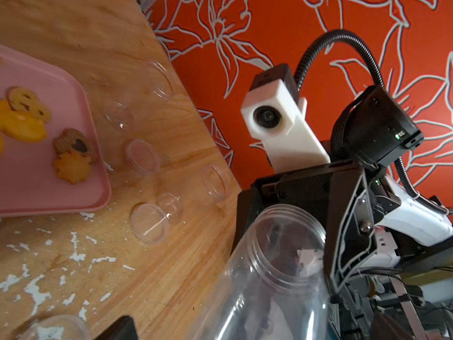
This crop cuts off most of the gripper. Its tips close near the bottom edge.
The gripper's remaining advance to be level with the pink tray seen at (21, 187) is 18.5 centimeters.
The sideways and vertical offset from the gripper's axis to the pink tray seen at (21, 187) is 26.4 centimeters to the left and 3.3 centimeters down.
